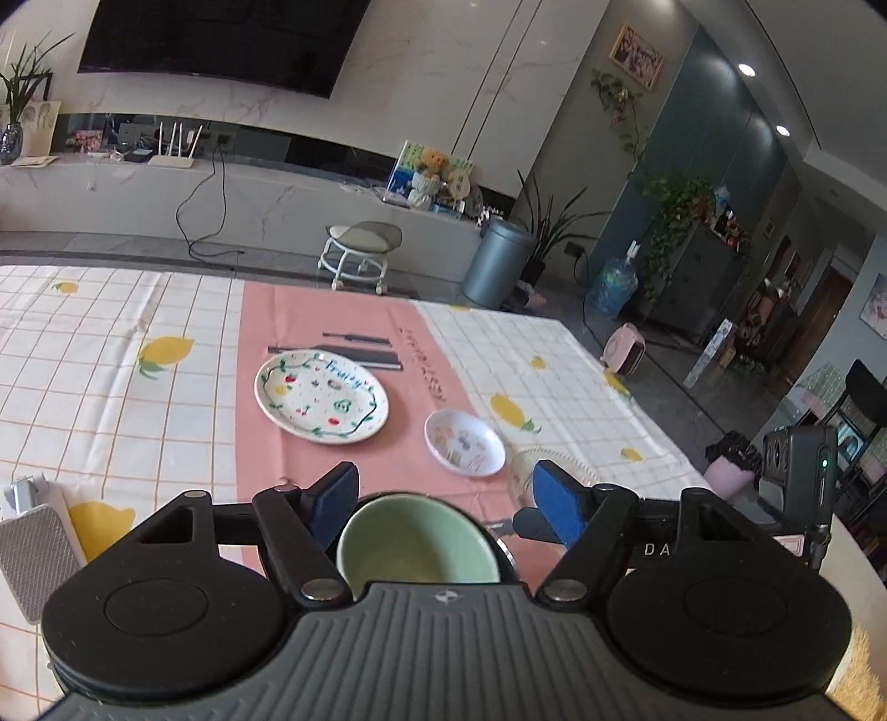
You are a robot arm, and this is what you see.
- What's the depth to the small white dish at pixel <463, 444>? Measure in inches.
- 18 in from the camera.
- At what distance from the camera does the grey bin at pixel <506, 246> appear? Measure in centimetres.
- I'd estimate 183 cm.
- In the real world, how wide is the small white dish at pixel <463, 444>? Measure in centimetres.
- Around 10 cm, I'd say.
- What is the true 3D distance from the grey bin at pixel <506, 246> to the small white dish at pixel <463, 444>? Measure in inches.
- Around 61 in.
